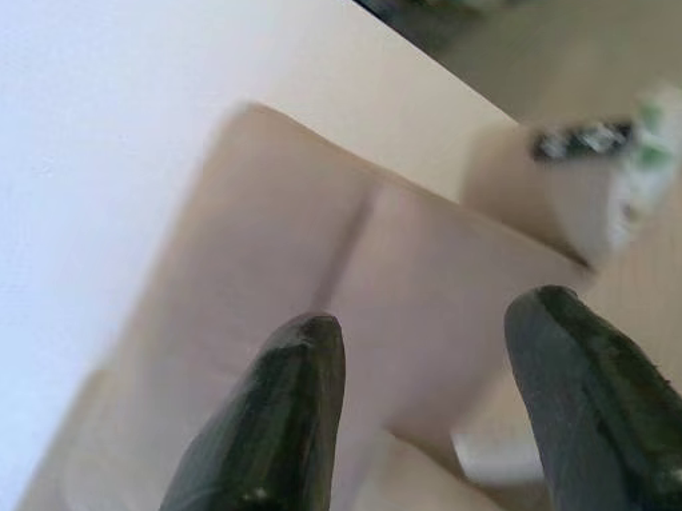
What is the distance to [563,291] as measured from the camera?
0.306 feet

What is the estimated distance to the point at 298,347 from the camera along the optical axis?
7.8 cm

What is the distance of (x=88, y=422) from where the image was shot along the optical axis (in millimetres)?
782

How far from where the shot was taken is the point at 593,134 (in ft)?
2.313

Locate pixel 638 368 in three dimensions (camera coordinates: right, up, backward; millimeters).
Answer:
(38, -15, -67)

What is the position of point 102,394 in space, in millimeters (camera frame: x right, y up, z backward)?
(-336, -197, -783)

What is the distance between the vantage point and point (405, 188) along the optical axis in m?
0.767

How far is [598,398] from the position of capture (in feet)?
0.217

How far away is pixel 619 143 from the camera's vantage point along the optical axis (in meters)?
0.660

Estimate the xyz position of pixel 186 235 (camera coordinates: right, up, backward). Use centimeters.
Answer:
(-20.7, 2.5, -74.5)

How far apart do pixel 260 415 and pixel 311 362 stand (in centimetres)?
1.3

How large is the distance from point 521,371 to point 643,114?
66.7cm

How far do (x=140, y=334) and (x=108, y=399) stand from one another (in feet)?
0.339

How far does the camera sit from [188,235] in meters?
0.742

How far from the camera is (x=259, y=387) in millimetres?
70

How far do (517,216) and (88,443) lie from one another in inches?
28.00

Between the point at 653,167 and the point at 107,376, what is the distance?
761 mm
